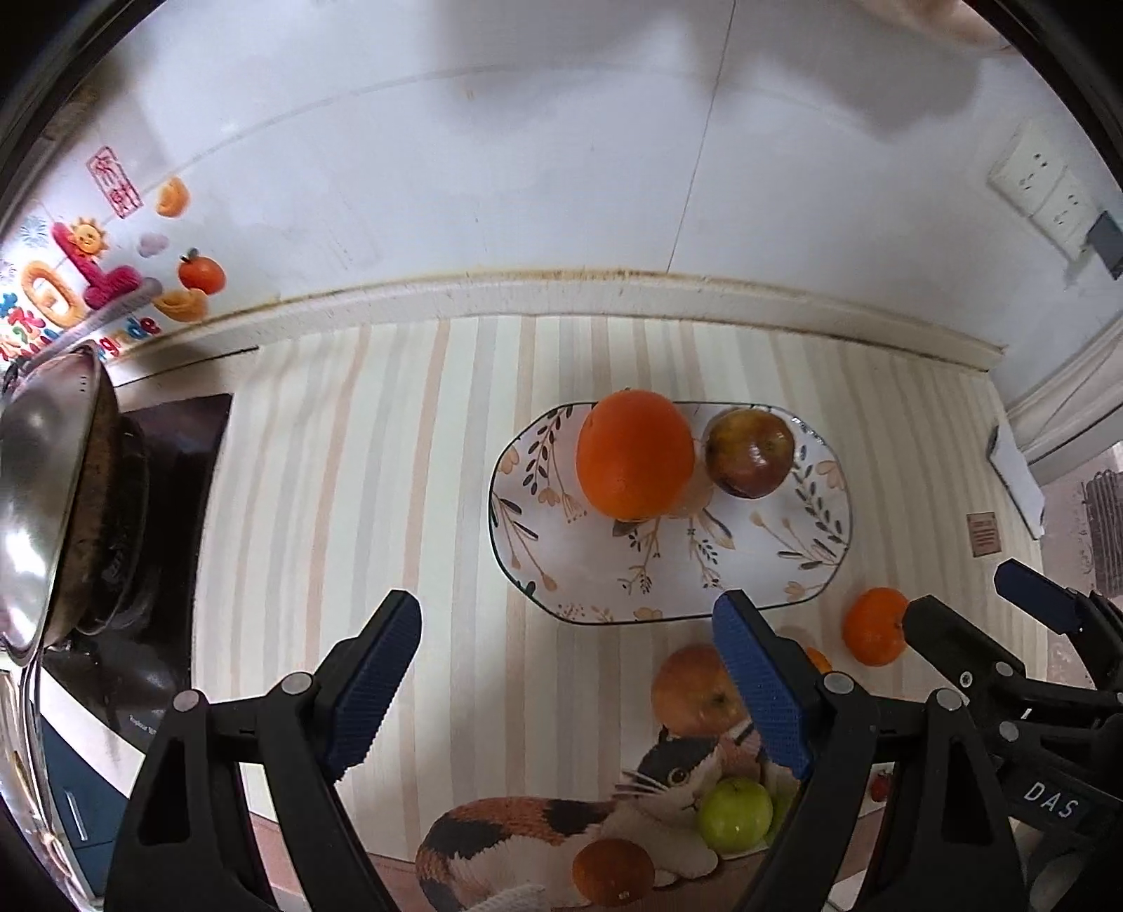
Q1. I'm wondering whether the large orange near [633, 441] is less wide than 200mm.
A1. yes

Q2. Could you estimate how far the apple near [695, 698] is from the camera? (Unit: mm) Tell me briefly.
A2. Around 214mm.

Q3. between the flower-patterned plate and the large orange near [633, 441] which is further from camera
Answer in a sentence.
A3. It's the flower-patterned plate.

